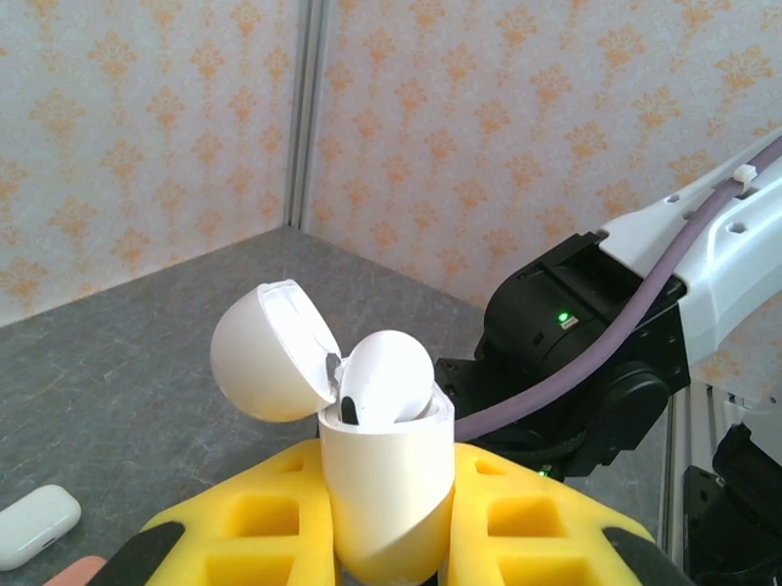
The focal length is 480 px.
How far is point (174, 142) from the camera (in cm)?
68.4
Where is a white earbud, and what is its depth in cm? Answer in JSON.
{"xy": [386, 381], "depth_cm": 7.2}
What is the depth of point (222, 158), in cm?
77.3
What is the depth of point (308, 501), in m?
0.068
